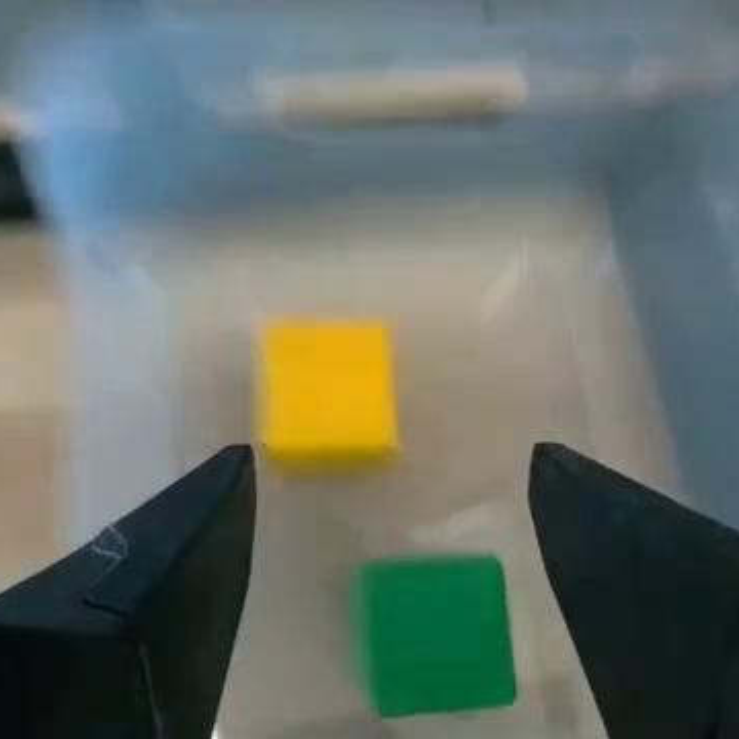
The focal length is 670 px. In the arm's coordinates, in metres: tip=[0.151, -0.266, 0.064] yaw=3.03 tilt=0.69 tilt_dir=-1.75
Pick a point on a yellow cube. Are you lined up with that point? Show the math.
Yellow cube: at (327, 386)
Where the gripper would land, going straight down: (370, 527)
Offset right in the picture ≈ -0.013 m
Offset up in the picture ≈ 0.030 m
Picture right, in the arm's axes = (cos(yaw), sin(yaw)) = (cos(3.03), sin(3.03)) = (-0.994, 0.111)
Picture up, in the arm's axes = (-sin(yaw), cos(yaw)) = (-0.111, -0.994)
Move = offset right × picture right + offset up × picture up = -0.013 × (-0.994, 0.111) + 0.030 × (-0.111, -0.994) = (0.010, -0.031) m
Goal = tip + move = (0.151, -0.266) + (0.010, -0.031) = (0.161, -0.297) m
Length of the move = √(0.010² + (-0.031)²) = 0.033 m
Lined up (within 0.02 m)? 0.033 ≥ 0.02, so no
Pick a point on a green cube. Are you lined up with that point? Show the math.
Green cube: at (434, 631)
Where the gripper would land, going straight down: (370, 527)
Offset right in the picture ≈ 0.012 m
Offset up in the picture ≈ -0.025 m
Picture right, in the arm's axes = (cos(yaw), sin(yaw)) = (cos(3.03), sin(3.03)) = (-0.994, 0.111)
Picture up, in the arm's axes = (-sin(yaw), cos(yaw)) = (-0.111, -0.994)
Move = offset right × picture right + offset up × picture up = 0.012 × (-0.994, 0.111) + (-0.025) × (-0.111, -0.994) = (-0.009, 0.026) m
Goal = tip + move = (0.151, -0.266) + (-0.009, 0.026) = (0.142, -0.240) m
Length of the move = √((-0.009)² + 0.026²) = 0.028 m
Lined up (within 0.02 m)? 0.028 ≥ 0.02, so no
